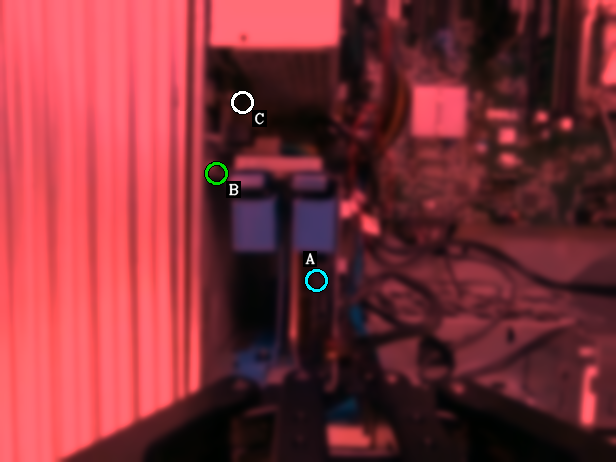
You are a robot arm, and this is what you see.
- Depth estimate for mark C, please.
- ~0.220 m
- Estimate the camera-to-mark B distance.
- ~0.202 m
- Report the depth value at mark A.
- ~0.200 m
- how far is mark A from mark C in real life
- ~0.111 m
